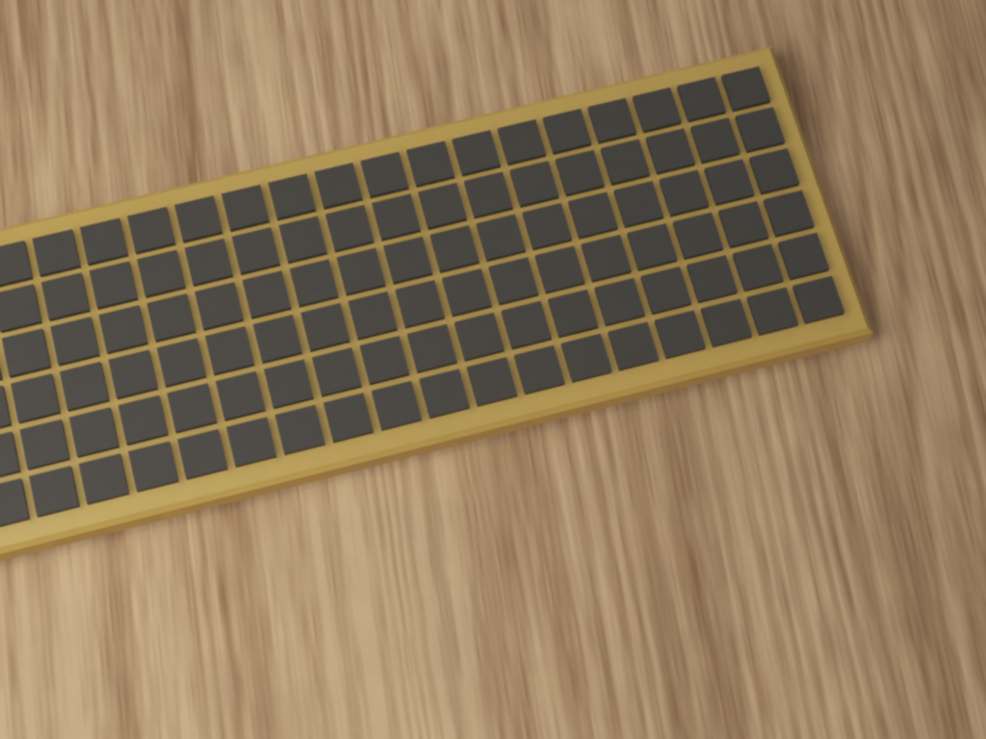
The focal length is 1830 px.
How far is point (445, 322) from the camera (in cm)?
71.6
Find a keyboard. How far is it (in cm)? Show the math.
Pixel: (409, 297)
Endpoints: (359, 144), (437, 449)
Size in the image = sqrt((437 - 359)^2 + (449 - 144)^2) = 315 px
Real size ≈ 13.1 cm
Distance = focal length * real size / size in the image = 1830 * 13.1 / 315 = 76.1 cm
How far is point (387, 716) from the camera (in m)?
0.682
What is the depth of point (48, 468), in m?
0.695
